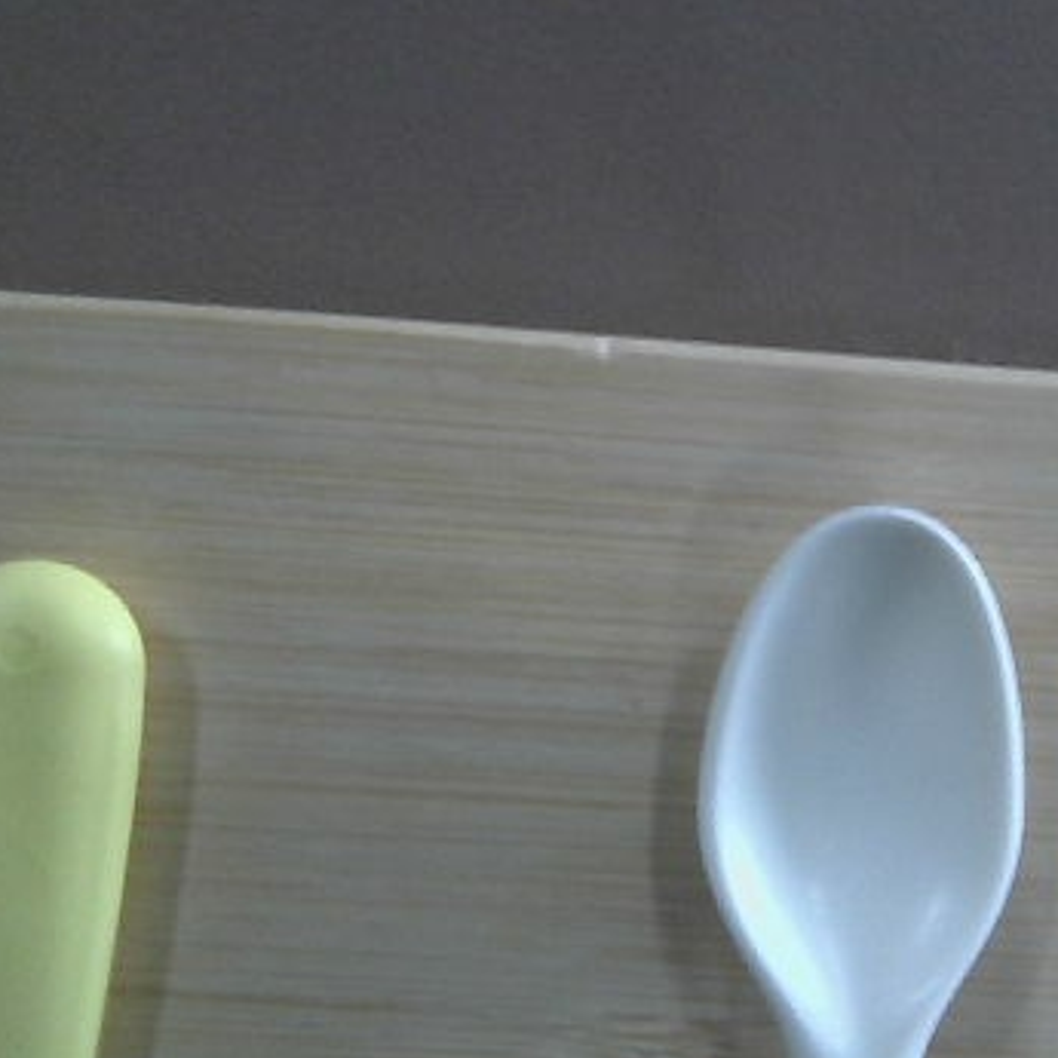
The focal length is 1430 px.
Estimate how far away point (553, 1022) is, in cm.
15.5
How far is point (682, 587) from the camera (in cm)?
15.5
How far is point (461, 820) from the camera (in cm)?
15.4
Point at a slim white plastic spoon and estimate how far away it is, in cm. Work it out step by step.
Position in the image: (863, 749)
Edge pixels: (709, 874), (1013, 874)
Span in pixels = 1013 − 709 = 304 px
Physical span ≈ 3.1 cm
Distance from the camera = focal length × physical span / span in pixels = 1430 × 3.1 / 304 = 14.6 cm
